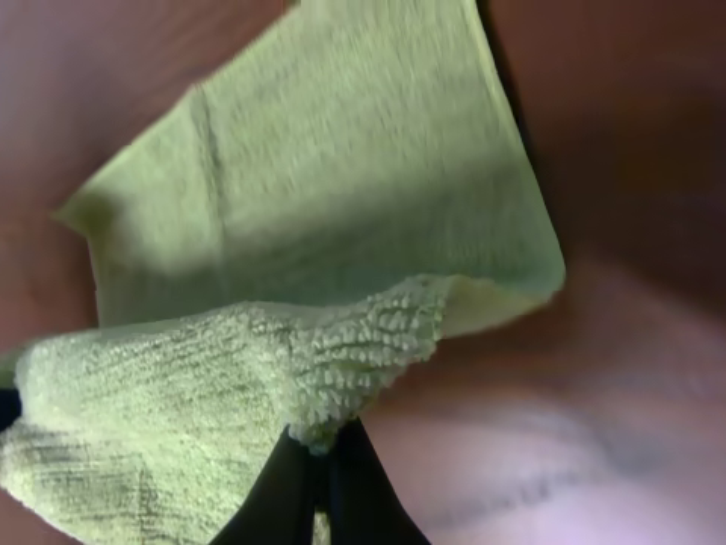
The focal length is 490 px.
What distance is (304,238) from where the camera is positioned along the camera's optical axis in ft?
0.686

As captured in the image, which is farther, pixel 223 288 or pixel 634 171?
pixel 223 288

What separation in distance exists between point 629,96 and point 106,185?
311mm

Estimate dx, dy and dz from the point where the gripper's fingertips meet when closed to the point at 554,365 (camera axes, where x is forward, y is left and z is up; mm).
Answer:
(54, -64, 7)

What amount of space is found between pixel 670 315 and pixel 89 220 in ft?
1.145

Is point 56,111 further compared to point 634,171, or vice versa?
point 56,111

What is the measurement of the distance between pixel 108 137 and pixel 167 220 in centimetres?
9.9

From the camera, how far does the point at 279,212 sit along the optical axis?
21.8 cm

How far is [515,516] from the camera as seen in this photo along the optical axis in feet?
0.511

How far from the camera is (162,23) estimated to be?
277 mm

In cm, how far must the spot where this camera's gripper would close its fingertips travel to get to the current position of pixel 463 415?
8.3

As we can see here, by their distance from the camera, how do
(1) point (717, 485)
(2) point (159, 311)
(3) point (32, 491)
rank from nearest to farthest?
(1) point (717, 485) → (3) point (32, 491) → (2) point (159, 311)

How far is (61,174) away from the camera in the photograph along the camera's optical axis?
1.223ft

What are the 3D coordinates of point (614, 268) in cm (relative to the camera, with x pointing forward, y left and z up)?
(13.9, -6.8, 0.1)

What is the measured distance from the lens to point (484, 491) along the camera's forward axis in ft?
0.531

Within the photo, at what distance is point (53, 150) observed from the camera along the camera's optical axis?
0.384 meters

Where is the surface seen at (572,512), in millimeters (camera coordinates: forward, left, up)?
(146, -60, -69)

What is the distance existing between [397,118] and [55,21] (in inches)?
14.34

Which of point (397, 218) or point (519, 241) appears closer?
point (519, 241)

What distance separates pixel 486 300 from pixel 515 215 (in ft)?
0.090

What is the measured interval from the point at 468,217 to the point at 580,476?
0.272ft

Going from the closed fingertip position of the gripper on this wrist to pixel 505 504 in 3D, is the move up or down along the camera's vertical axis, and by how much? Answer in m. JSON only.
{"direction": "down", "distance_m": 0.038}

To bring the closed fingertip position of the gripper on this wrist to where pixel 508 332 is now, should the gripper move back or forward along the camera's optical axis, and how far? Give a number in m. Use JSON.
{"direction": "forward", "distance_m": 0.062}

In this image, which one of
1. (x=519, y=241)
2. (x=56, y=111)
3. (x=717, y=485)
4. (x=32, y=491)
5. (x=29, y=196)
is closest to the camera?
(x=717, y=485)

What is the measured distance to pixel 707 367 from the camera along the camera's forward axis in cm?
12.7

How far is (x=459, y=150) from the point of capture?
16.6 cm

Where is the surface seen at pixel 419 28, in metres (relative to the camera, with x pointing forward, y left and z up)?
(0.174, -0.020, 0.086)
